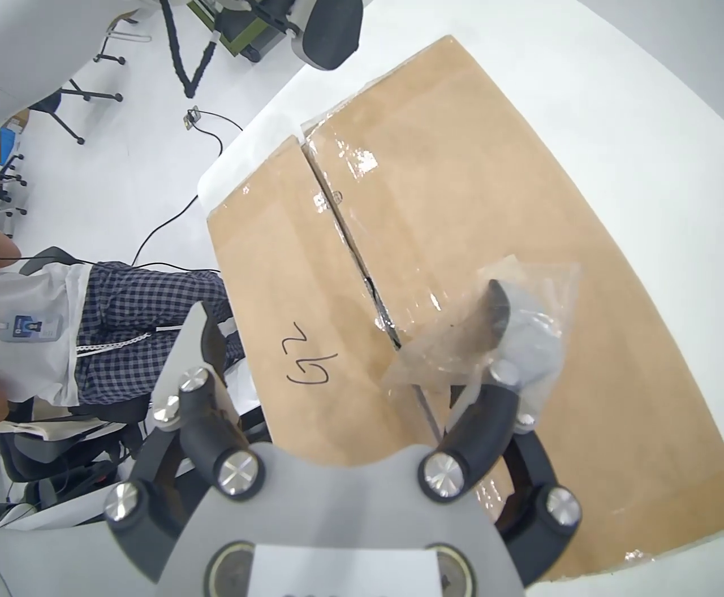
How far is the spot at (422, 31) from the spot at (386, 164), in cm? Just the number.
32.9
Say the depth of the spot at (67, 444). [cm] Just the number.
70.3
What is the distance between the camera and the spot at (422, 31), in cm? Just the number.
34.3
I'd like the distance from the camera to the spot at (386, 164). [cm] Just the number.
17.1
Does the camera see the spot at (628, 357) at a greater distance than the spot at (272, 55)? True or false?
False.
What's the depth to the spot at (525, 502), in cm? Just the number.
6.3
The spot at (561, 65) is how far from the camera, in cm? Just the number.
26.8
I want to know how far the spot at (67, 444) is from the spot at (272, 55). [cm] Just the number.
174.9
